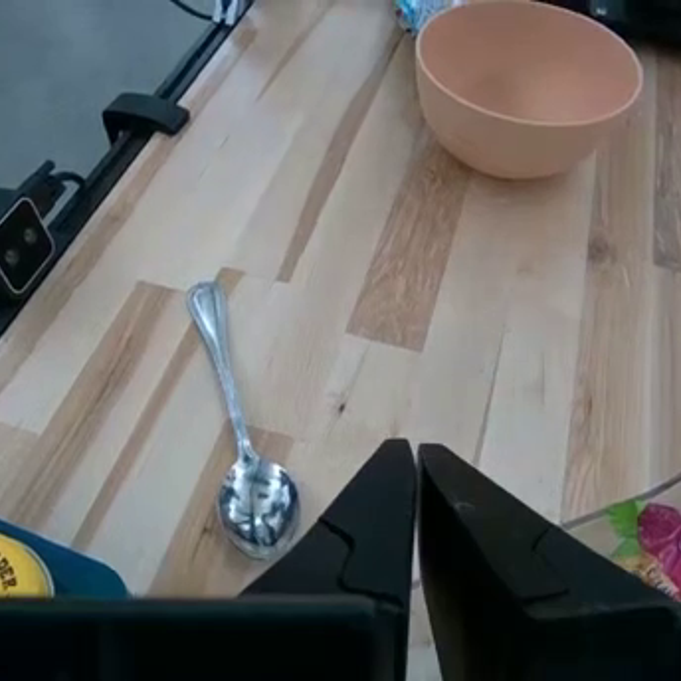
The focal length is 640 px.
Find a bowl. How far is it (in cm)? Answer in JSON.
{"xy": [529, 76], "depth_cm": 47.6}
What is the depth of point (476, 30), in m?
0.462
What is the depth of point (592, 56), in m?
0.442
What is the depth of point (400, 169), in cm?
46.4
